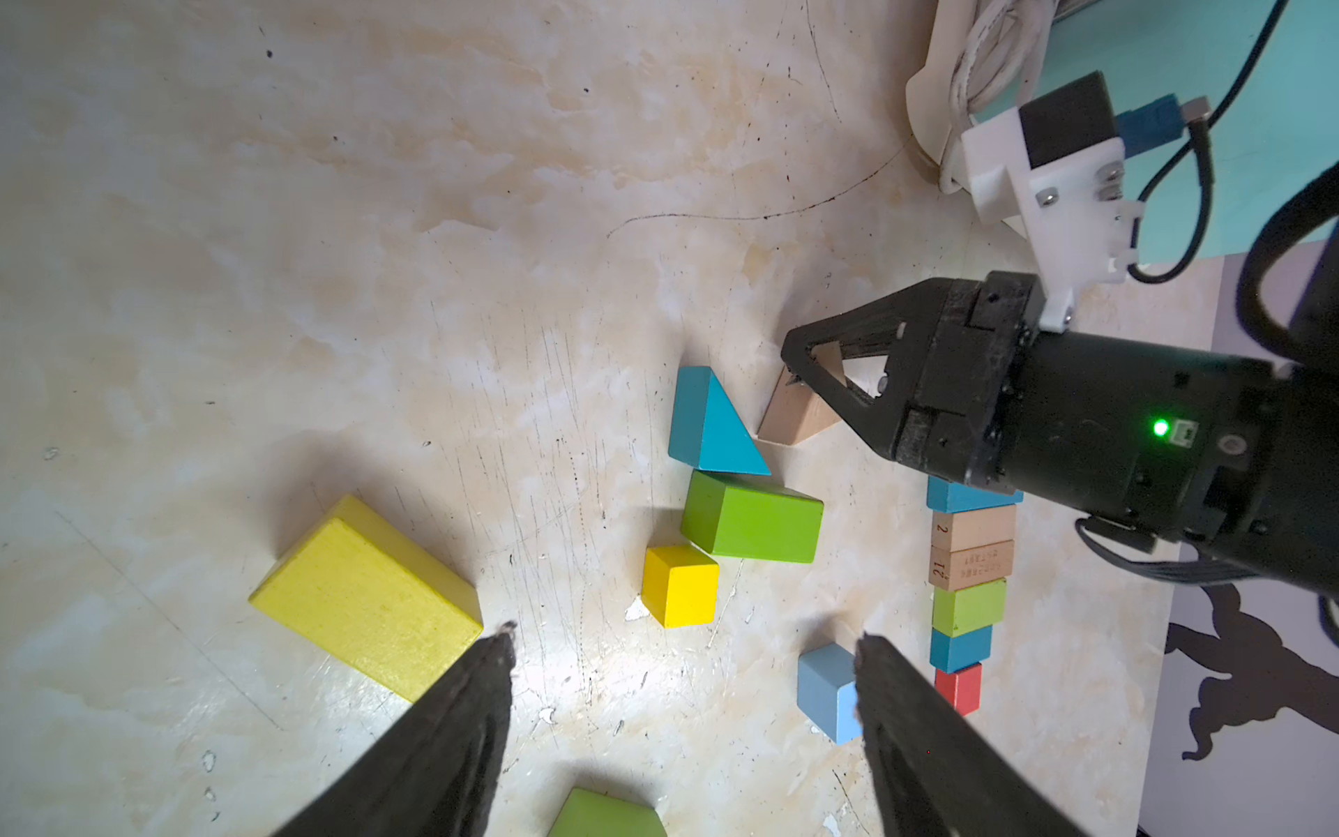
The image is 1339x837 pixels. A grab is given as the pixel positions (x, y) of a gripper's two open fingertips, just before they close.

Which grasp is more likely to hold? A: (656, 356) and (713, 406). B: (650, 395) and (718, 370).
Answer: B

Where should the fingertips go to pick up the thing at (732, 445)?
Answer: [[637, 483], [745, 393]]

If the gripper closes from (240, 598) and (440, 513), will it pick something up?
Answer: Yes

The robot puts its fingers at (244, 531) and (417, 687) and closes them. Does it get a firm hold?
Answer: Yes

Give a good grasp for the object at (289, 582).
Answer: [[319, 654], [441, 522]]

